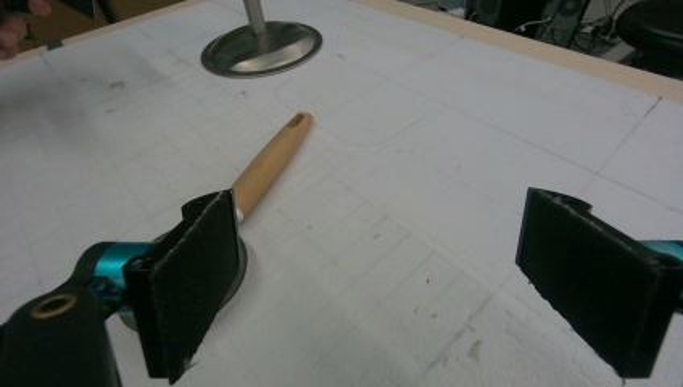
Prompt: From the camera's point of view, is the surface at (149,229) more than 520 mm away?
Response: No.

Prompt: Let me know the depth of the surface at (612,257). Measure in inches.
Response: Approximately 2.7 in.

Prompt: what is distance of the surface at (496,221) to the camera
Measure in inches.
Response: I'd say 8.7 in.

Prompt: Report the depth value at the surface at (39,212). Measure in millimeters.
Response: Its depth is about 259 mm.

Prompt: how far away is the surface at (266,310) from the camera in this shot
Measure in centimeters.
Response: Approximately 19.1 cm.

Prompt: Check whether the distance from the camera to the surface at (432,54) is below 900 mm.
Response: Yes.

